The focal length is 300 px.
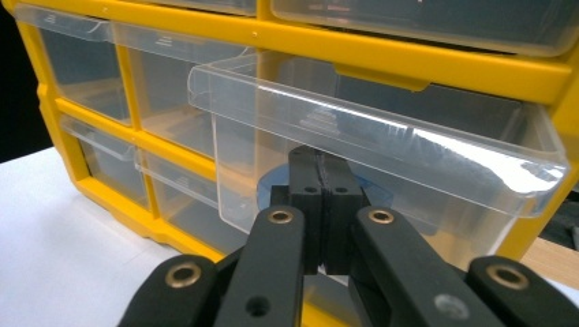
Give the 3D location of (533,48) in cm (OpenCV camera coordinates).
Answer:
(8.2, -3.9, 9.9)

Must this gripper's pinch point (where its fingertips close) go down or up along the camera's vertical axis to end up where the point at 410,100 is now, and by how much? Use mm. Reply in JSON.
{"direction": "up", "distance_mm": 34}

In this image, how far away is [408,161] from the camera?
0.263 feet

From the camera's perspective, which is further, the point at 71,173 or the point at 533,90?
the point at 71,173

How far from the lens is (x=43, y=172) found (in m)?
0.377

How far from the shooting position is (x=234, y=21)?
0.473 ft

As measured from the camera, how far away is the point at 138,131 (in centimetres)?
23.7

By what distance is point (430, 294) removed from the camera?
0.167 ft

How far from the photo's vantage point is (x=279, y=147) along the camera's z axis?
126 millimetres

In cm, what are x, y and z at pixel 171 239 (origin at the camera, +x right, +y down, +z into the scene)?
(-10.8, 7.0, 27.3)

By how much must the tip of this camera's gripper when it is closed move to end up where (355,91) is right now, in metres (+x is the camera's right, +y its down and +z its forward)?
(0.023, -0.040, 0.027)

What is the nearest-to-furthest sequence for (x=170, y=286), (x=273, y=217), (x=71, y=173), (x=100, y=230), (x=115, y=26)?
(x=170, y=286)
(x=273, y=217)
(x=115, y=26)
(x=100, y=230)
(x=71, y=173)

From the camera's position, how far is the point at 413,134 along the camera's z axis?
0.252 feet

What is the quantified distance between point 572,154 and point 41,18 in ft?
1.090

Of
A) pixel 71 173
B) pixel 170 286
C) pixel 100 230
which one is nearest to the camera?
pixel 170 286

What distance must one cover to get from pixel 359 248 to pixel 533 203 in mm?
41

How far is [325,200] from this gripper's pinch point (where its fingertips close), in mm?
28

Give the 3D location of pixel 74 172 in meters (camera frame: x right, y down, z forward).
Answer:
(-0.238, 0.010, 0.327)

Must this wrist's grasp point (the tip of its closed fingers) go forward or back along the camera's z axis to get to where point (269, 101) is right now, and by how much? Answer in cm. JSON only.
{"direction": "back", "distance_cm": 1.8}

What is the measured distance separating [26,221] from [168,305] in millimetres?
359

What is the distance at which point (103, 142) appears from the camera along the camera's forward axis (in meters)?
0.261

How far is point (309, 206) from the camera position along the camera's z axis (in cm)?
8.3

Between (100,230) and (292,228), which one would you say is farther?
(100,230)

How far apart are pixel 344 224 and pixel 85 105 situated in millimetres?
277

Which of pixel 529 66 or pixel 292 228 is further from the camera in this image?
pixel 529 66

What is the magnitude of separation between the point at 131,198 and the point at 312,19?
0.261 metres

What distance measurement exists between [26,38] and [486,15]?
345 millimetres
